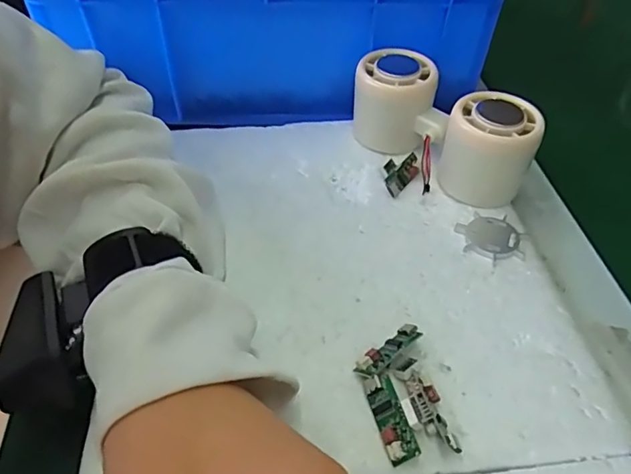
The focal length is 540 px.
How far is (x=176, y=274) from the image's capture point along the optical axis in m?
0.22

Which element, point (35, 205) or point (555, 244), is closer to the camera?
point (35, 205)

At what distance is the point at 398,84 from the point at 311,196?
9.2 centimetres

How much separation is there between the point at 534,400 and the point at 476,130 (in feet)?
0.51

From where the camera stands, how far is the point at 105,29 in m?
0.37

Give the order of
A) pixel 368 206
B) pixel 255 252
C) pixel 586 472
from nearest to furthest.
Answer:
pixel 586 472, pixel 255 252, pixel 368 206

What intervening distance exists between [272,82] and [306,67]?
0.03m

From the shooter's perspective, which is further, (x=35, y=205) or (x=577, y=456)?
(x=35, y=205)

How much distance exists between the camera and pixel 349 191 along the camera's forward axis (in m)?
0.36

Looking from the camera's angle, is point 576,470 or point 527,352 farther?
point 527,352

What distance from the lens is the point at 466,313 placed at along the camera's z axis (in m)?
0.29

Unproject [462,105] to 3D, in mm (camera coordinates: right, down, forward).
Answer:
(92, -82, 335)

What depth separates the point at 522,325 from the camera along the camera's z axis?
284mm

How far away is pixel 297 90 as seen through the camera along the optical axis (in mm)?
406

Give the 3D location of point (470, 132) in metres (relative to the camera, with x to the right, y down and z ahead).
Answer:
(0.092, -0.062, 0.319)

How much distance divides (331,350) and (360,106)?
0.618ft

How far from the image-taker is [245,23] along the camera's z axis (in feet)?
1.21

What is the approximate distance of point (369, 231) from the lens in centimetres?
33.2

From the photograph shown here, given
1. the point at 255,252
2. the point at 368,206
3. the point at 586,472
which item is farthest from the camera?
the point at 368,206

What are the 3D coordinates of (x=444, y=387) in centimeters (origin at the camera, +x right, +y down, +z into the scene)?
(6.2, 7.3, 25.9)

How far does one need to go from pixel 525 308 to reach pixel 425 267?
0.190 feet

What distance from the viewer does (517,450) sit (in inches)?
9.43
